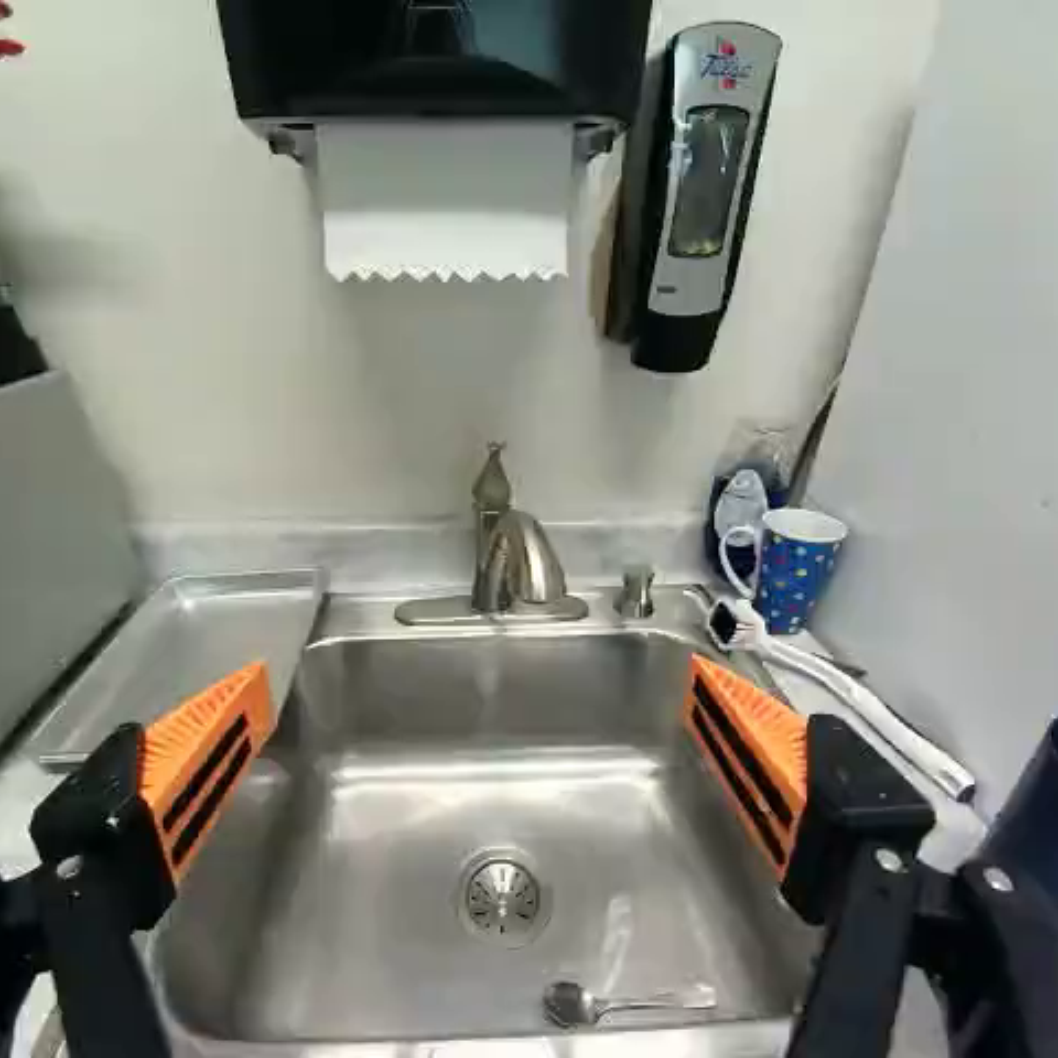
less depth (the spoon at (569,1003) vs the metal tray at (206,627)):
the spoon
